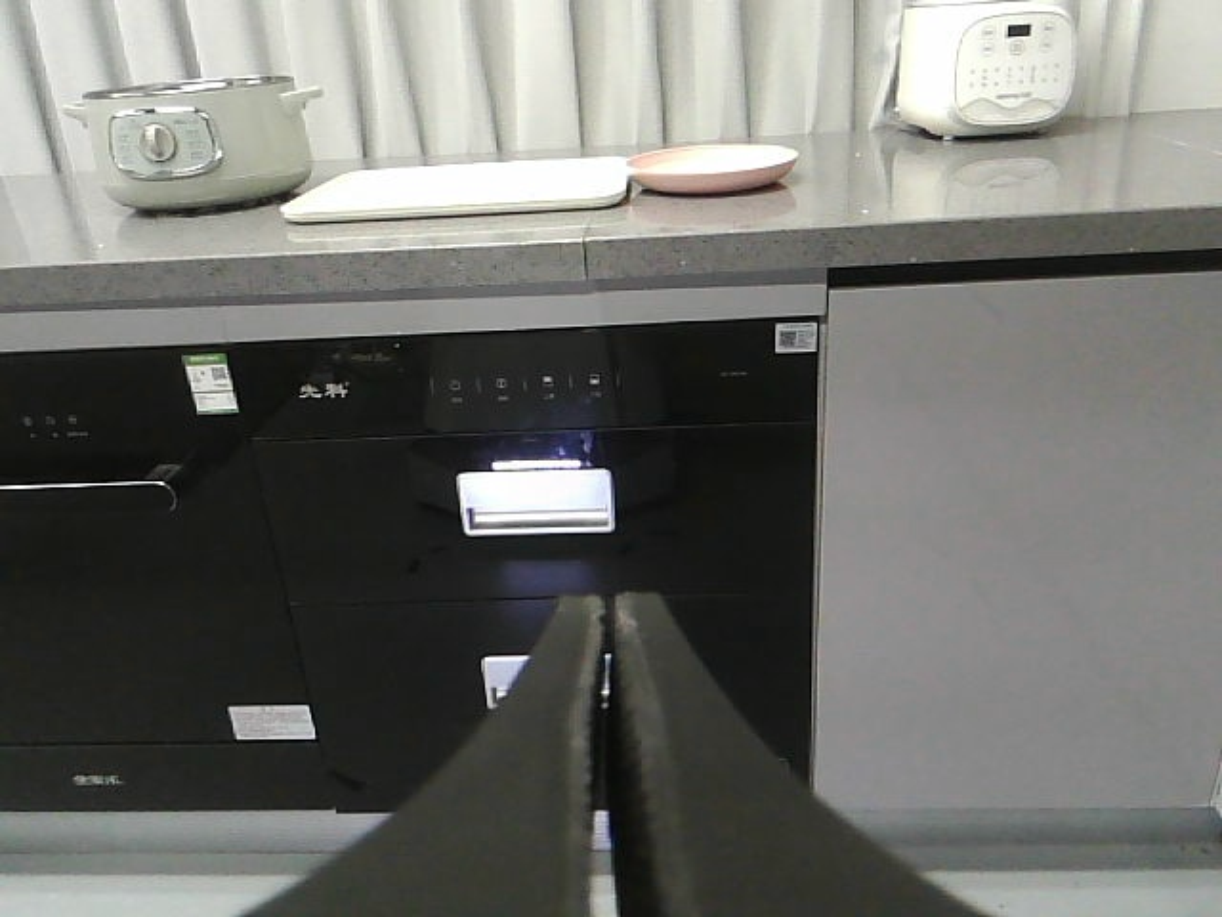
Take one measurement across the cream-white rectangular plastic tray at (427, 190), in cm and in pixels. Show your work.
Physical size ≈ 37.8 cm
Endpoints: (296, 198), (628, 180)
Size in the image = √((628 − 296)² + (198 − 180)²) = 332 px
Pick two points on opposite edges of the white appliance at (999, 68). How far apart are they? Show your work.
Physical size ≈ 21.6 cm
Endpoints: (900, 68), (1074, 68)
Size in the image = 1074 − 900 = 174 px
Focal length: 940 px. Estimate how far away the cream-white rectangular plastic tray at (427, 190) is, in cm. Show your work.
Depth = focal length × physical size ÷ size in the image = 940 × 37.8 ÷ 332 = 107.0 cm
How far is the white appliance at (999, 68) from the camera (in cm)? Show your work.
Depth = focal length × physical size ÷ size in the image = 940 × 21.6 ÷ 174 = 116.7 cm
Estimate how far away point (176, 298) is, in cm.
92.7
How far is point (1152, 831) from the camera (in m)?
1.157
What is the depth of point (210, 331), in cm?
94.3
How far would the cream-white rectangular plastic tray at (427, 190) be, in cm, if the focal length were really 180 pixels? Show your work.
Depth = focal length × physical size ÷ size in the image = 180 × 37.8 ÷ 332 = 20.5 cm
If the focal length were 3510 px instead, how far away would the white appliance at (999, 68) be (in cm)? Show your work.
Depth = focal length × physical size ÷ size in the image = 3510 × 21.6 ÷ 174 = 435.7 cm
